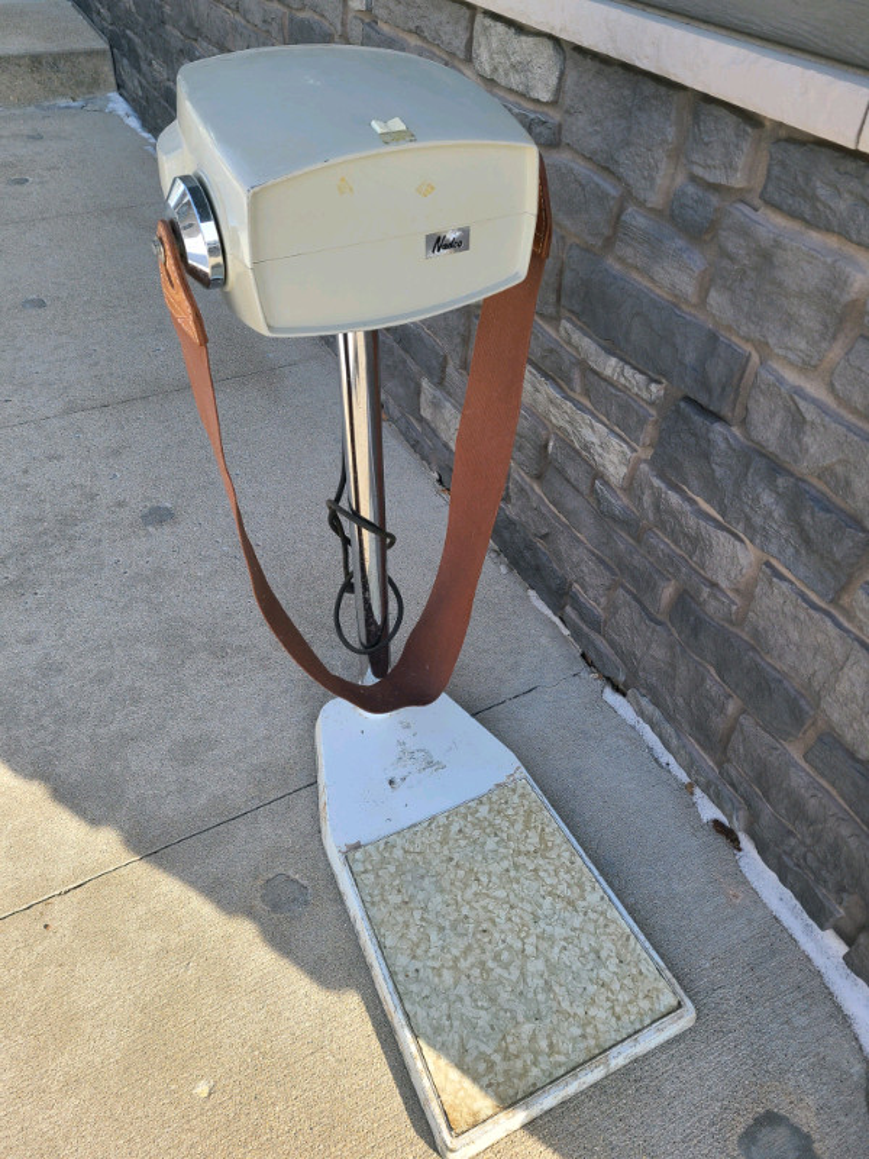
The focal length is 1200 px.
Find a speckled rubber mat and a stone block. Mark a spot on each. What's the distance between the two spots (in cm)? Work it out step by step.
Speckled rubber mat: at (504, 949), depth ≈ 138.9 cm
Stone block: at (653, 332), depth ≈ 142.3 cm
Offset across the image ≈ 74.2 cm
Depth offset = 142.3 - 138.9 = 3.4 cm
Straight-line distance = sqrt(offset across the image^2 + depth offset^2) = sqrt(74.2^2 + 3.4^2) = 74.3 cm
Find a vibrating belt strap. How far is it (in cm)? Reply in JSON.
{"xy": [467, 478], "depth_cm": 134.6}
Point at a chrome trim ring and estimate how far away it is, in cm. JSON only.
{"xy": [196, 231], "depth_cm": 101.1}
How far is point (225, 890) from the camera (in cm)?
148.6
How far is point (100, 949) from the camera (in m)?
1.427
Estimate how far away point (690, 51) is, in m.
1.218
